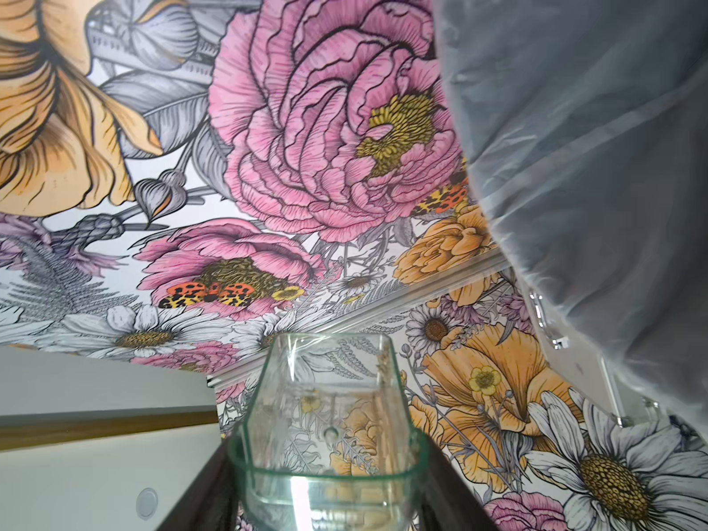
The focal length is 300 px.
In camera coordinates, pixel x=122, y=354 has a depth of 21.8 in.
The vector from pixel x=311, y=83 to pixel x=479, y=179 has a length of 6.1 in.
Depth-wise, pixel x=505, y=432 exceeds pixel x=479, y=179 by 15.9 in.
